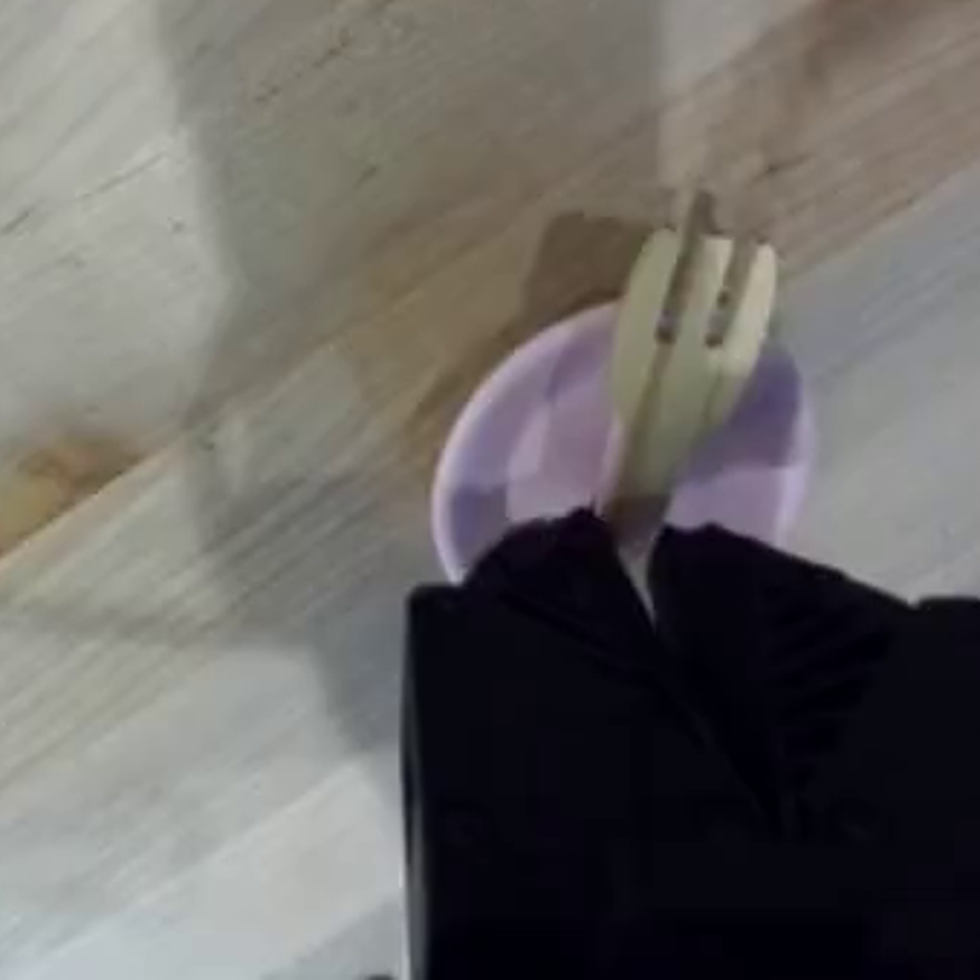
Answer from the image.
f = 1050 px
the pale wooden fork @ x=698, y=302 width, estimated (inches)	1
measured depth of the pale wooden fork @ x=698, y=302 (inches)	8
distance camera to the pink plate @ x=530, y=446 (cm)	21
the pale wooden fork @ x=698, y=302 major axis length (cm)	5
